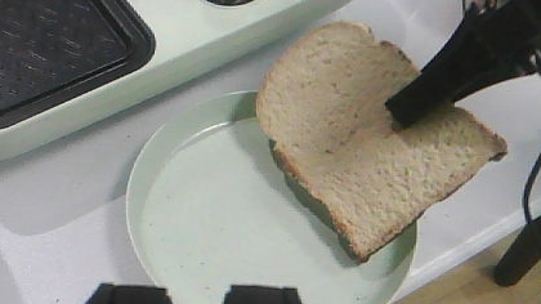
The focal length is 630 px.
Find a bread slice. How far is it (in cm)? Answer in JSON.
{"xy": [375, 171], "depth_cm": 38.7}
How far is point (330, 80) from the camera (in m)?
0.403
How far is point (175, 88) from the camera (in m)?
0.475
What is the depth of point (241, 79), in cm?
48.2
